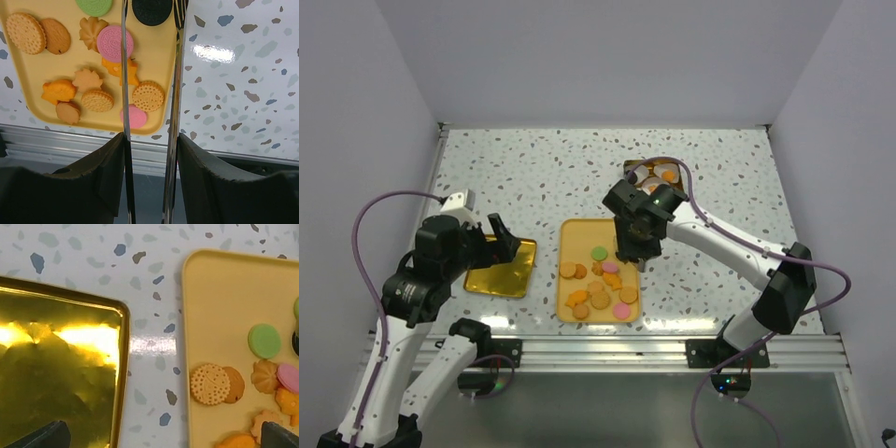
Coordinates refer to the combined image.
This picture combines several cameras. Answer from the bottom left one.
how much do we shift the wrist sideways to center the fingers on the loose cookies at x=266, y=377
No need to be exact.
My estimate is 11 centimeters to the right.
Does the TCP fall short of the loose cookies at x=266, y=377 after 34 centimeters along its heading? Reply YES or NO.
NO
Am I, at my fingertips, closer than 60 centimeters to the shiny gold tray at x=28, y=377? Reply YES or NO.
YES
